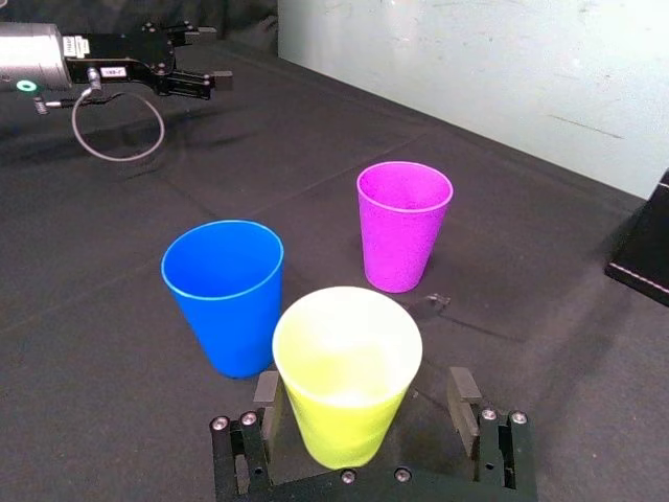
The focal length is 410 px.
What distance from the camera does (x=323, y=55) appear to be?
1094 mm

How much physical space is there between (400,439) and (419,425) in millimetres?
15

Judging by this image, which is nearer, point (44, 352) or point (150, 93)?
point (44, 352)

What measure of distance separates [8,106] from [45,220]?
1.054 feet

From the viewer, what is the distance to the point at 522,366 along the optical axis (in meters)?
0.266

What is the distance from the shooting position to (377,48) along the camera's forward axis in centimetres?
94.0

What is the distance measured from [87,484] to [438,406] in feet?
0.630

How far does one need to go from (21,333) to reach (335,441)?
23.8cm

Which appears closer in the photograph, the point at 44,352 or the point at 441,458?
the point at 441,458

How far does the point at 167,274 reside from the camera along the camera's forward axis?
0.211m

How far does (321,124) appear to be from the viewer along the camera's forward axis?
54.2 cm

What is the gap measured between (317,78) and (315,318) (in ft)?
1.924

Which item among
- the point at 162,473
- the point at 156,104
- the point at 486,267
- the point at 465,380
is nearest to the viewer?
the point at 465,380

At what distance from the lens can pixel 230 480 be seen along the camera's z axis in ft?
0.448

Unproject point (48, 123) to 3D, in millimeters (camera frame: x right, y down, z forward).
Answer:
(-376, -173, 528)

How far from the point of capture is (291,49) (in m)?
1.193

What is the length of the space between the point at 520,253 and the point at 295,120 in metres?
0.344

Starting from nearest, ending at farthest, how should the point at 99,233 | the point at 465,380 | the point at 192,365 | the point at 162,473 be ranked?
the point at 465,380 → the point at 162,473 → the point at 192,365 → the point at 99,233

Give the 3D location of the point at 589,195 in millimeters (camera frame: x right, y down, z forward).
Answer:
(259, -65, 423)

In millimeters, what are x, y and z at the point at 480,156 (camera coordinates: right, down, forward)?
(167, -119, 484)

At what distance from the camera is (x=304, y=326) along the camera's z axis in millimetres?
196

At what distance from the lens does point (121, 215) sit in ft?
1.255
